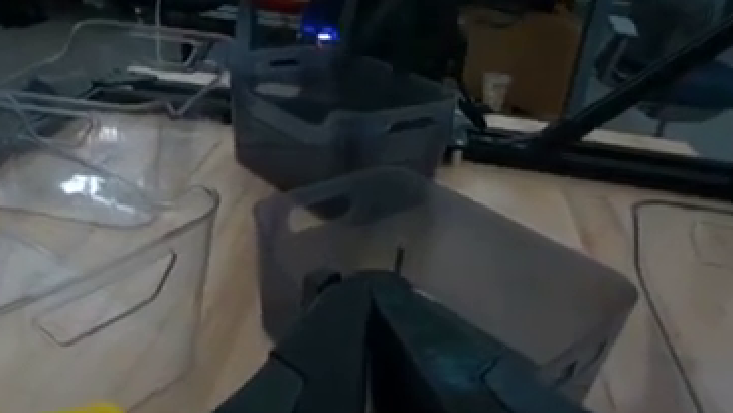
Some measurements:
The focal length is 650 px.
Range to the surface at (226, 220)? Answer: It's 540 mm away.
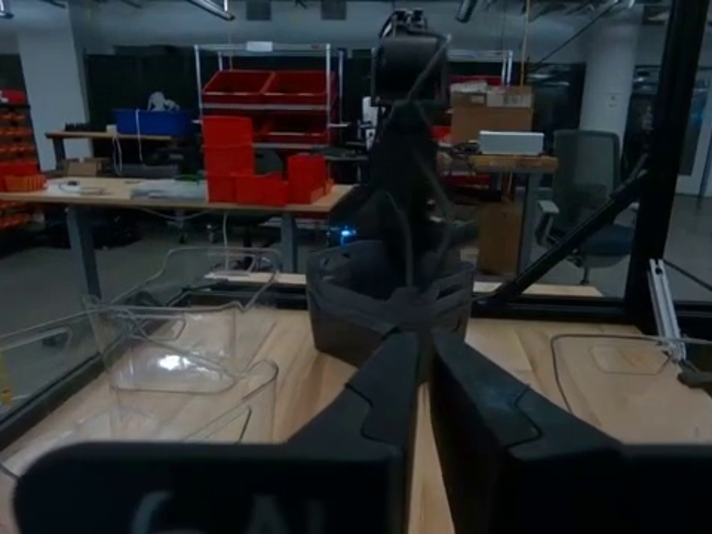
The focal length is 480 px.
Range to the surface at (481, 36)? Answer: It's 4415 mm away.
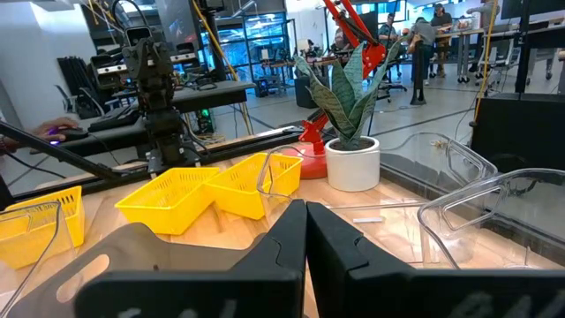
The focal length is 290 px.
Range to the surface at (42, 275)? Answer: It's 397 mm away.
